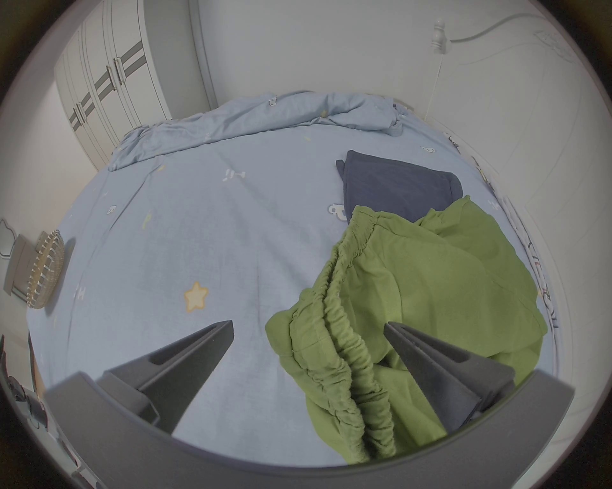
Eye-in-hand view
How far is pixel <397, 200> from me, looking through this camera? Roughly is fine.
Around 9 in.
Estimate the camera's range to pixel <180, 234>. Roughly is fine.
Around 9 in.
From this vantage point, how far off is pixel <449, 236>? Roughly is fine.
Around 7 in.
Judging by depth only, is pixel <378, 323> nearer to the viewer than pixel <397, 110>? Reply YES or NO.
YES.
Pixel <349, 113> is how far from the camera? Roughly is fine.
Around 17 in.
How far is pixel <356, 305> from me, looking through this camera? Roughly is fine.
Around 5 in.
